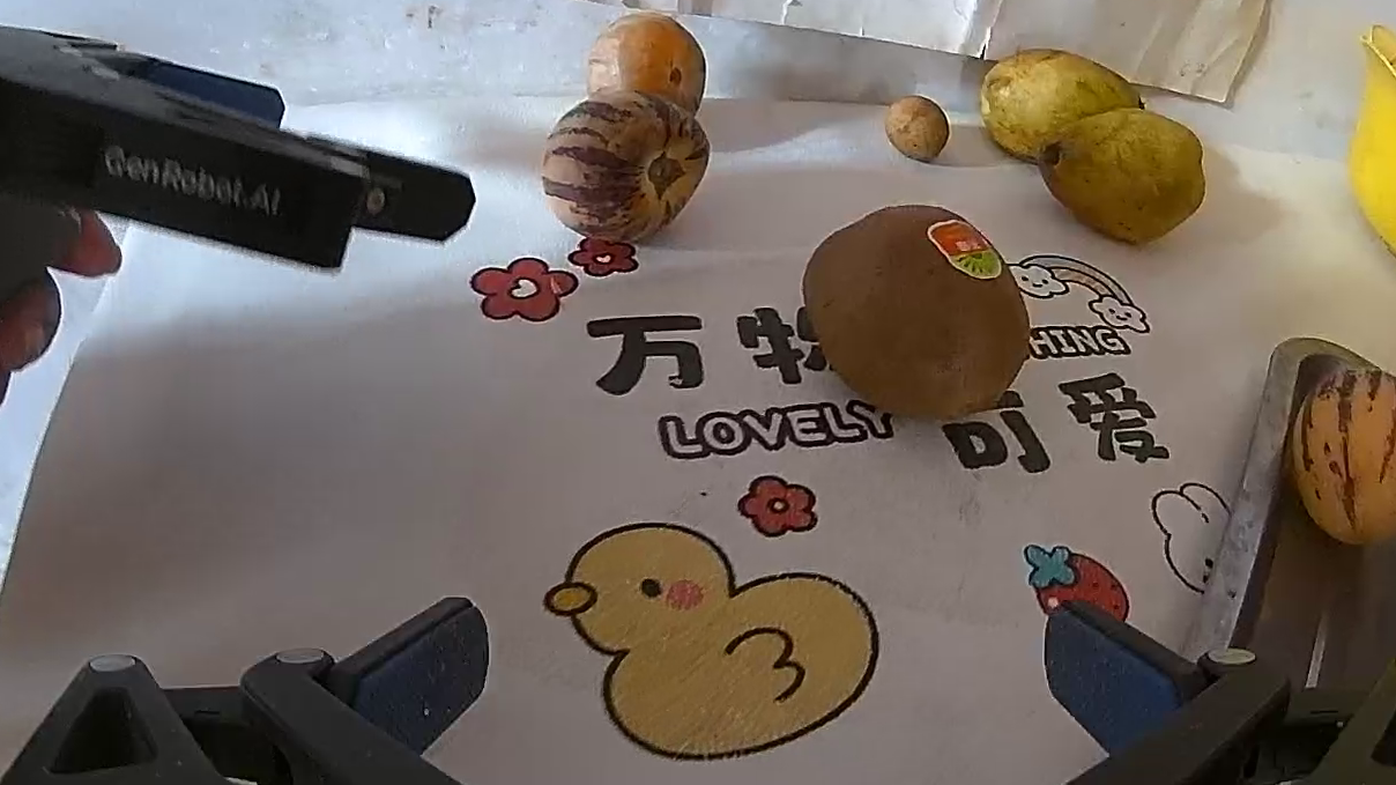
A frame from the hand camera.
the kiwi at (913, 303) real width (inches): 2.1
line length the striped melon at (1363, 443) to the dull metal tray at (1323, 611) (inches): 2.0
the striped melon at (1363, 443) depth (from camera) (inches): 8.1
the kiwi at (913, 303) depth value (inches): 8.5
